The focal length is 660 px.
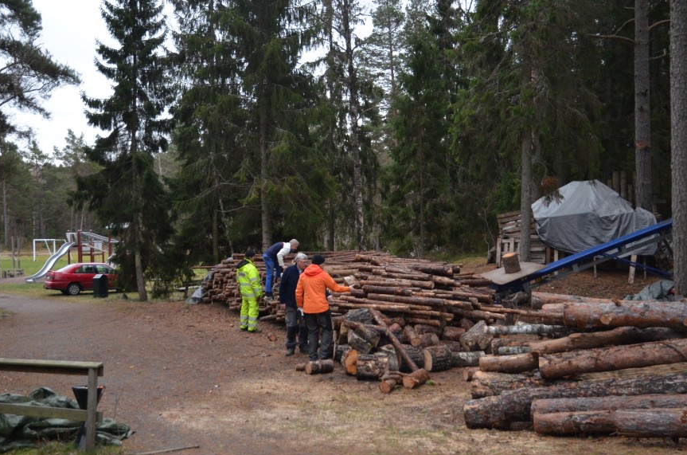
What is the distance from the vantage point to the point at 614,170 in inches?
1089

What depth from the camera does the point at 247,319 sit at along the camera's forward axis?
16.9m

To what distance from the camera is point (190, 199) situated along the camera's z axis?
2535cm

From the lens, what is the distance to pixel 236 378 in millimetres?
12217

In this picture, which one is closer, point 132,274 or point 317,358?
point 317,358

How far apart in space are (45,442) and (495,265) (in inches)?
881

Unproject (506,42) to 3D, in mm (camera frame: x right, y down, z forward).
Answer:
(5202, -5895, 21239)

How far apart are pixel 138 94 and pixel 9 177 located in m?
5.77

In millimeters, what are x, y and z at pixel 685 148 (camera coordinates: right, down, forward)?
(7659, -1765, 15038)

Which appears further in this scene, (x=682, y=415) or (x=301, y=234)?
(x=301, y=234)

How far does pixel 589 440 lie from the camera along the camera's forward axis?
758 cm

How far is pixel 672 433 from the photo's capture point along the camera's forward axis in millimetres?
7063

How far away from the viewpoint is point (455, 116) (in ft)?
74.7

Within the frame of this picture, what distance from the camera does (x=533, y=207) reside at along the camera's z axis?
24.5 metres

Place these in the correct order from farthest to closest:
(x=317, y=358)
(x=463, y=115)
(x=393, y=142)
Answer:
(x=393, y=142) → (x=463, y=115) → (x=317, y=358)

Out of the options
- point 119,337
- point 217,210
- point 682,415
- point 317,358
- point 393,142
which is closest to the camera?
point 682,415

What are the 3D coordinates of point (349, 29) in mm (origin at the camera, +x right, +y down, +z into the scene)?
(262, -8306, 27779)

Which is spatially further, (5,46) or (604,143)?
(604,143)

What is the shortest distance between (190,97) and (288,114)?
12.1 ft

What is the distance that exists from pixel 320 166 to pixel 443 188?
9.89m

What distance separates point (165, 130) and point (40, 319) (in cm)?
914

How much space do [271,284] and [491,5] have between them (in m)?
11.9

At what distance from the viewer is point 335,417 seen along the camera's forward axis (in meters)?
9.55
